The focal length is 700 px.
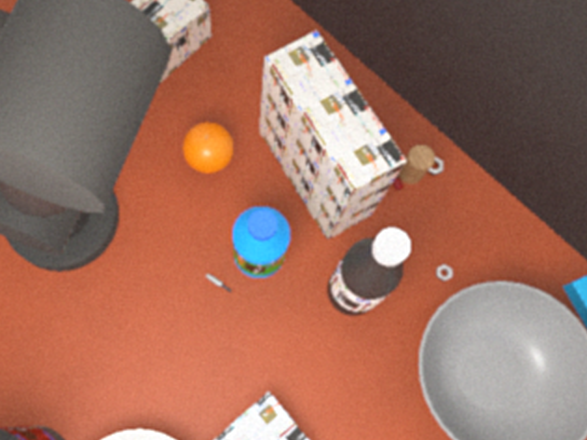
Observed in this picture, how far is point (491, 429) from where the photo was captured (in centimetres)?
79.7

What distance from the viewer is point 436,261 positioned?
2.813 feet

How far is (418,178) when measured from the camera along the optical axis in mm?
861

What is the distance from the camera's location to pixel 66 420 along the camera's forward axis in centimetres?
77.4

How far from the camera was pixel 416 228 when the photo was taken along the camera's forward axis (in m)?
0.867

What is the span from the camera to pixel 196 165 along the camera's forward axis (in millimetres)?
827

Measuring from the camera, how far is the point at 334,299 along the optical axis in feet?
2.636

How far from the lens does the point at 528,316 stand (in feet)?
2.691

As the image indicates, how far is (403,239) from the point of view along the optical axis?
62.0cm

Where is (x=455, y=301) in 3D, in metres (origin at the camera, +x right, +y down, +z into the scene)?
(0.177, 0.089, 0.793)
